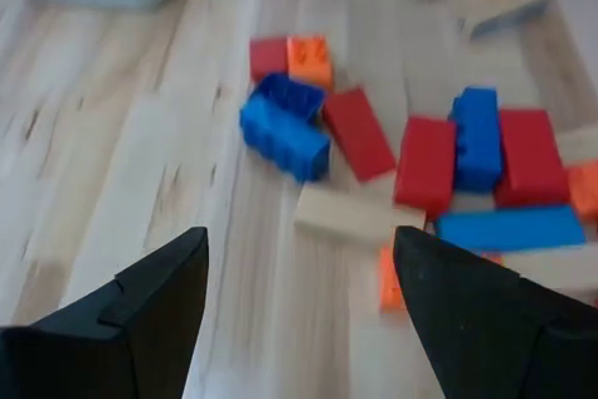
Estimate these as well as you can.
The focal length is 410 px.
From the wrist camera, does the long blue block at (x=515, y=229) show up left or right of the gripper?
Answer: Right.
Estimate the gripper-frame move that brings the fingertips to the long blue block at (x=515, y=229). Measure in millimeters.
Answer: 133 millimeters right, 52 millimeters down, 109 millimeters forward.
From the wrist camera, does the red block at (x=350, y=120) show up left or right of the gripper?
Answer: Right.
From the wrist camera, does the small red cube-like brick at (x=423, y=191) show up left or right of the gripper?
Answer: Right.
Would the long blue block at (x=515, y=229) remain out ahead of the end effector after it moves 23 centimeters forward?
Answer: No.
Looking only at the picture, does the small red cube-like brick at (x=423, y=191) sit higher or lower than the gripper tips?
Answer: Higher.
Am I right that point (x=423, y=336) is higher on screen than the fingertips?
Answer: No.
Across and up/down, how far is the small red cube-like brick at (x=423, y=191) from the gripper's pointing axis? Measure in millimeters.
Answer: 81 millimeters right, 33 millimeters down.
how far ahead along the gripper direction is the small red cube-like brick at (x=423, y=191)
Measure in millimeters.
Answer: 119 millimeters.
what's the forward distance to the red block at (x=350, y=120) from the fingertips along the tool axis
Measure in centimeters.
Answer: 18.0 centimeters.
